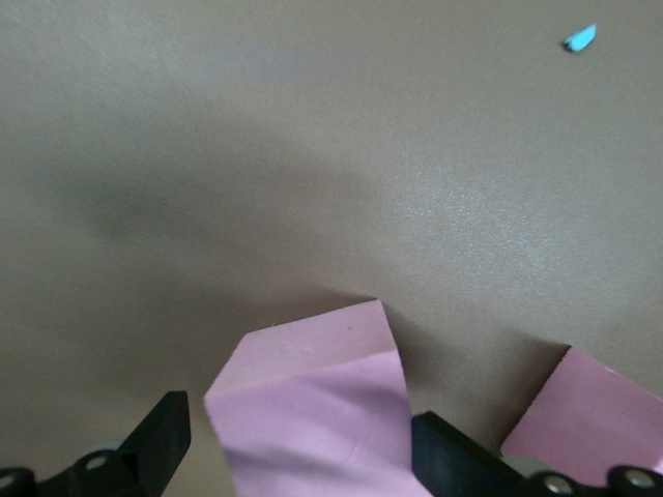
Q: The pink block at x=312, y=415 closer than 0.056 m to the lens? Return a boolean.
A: false
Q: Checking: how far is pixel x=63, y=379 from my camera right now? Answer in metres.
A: I'd say 0.184 m.
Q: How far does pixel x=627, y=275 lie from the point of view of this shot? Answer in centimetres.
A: I'd estimate 17.8 cm.
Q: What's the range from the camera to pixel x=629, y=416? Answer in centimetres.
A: About 14.0 cm.
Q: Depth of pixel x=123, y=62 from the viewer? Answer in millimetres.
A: About 166 mm from the camera.
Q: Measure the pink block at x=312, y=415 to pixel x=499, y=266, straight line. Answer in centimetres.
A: Somewhere around 10.7 cm.
